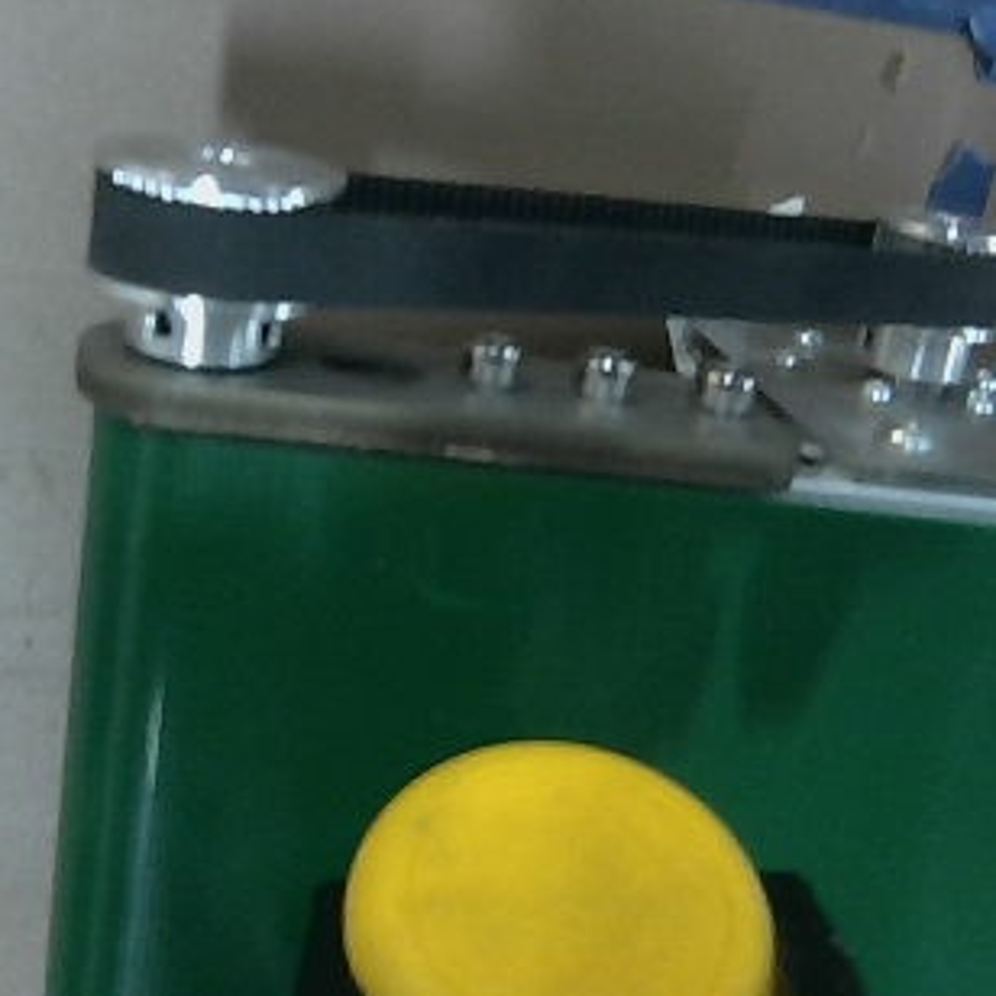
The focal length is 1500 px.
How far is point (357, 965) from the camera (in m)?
0.14
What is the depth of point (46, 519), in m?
0.24
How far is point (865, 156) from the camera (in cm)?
23.5
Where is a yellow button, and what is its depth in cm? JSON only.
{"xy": [554, 916], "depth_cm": 13.7}
